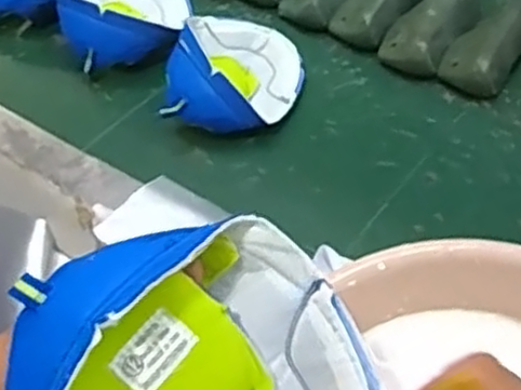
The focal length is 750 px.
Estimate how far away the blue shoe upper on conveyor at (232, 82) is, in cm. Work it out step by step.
Opposite edges: (165, 75), (305, 75)
True size ≈ 15.6 cm
Size in the image = 305 − 165 = 140 px
Depth = focal length × true size ÷ size in the image = 750 × 15.6 ÷ 140 = 83.6 cm
